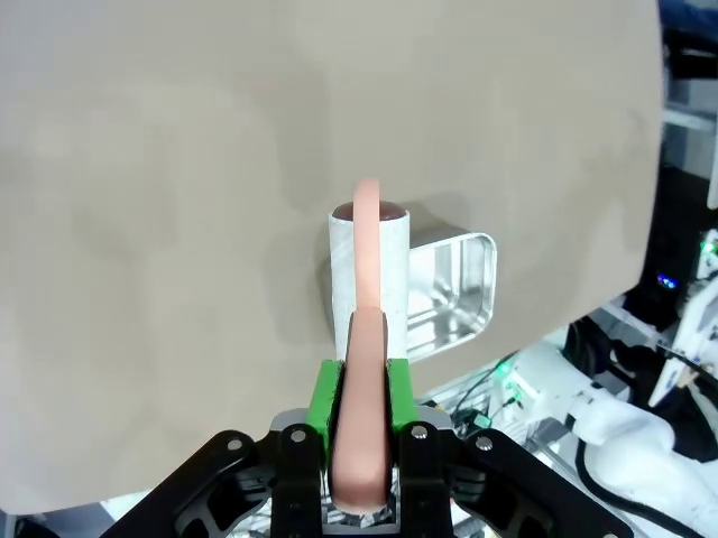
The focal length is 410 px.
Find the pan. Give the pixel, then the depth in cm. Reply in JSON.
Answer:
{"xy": [454, 298], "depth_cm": 48.2}

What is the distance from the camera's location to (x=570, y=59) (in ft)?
1.412

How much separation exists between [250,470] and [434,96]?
1.239ft

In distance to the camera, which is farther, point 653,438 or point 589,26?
point 653,438

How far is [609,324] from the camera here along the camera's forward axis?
2.102m

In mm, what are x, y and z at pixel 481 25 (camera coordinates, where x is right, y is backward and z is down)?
(132, -365, -267)

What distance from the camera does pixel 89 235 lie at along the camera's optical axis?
29.4 cm

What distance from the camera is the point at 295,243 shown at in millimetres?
378

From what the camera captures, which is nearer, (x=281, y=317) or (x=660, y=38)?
(x=281, y=317)

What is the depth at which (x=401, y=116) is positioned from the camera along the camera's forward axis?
37.2 cm

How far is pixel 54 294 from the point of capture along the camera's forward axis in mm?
295

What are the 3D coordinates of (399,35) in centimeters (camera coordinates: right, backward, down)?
(4.0, -33.8, -22.6)

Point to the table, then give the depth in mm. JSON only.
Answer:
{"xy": [168, 225], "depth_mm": 323}

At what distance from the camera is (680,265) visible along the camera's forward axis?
1.310 metres

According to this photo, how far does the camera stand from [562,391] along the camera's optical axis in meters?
0.737

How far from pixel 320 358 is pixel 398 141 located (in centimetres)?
24.2

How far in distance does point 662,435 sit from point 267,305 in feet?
2.431

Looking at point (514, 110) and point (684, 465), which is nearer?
point (514, 110)

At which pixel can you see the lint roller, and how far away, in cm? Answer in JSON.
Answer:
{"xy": [365, 275], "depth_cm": 18.7}

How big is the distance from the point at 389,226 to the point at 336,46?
0.219m
